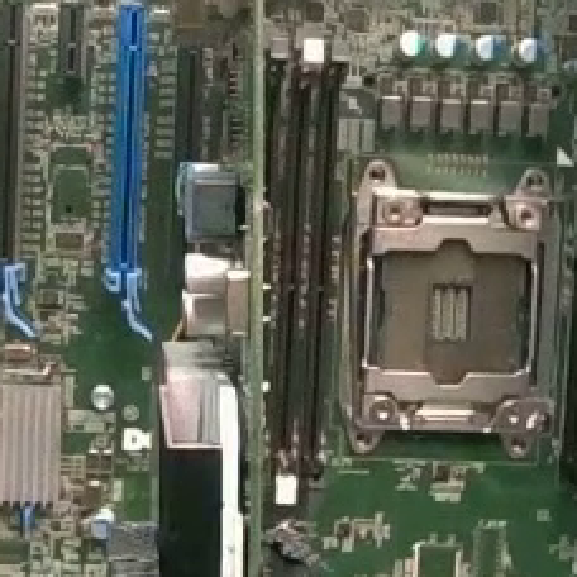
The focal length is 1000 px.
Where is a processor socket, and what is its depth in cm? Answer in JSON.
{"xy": [446, 269], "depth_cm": 34.9}
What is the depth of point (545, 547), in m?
0.36
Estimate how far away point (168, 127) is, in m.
0.34
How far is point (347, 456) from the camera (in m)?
0.35
